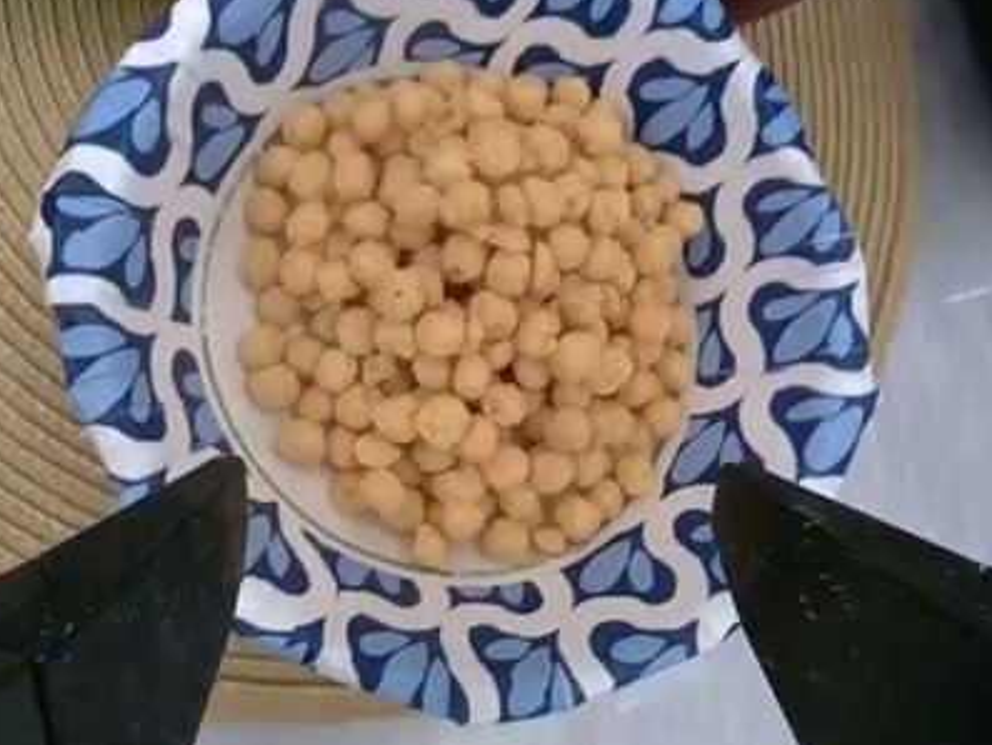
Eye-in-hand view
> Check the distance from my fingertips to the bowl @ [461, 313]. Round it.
3 inches.
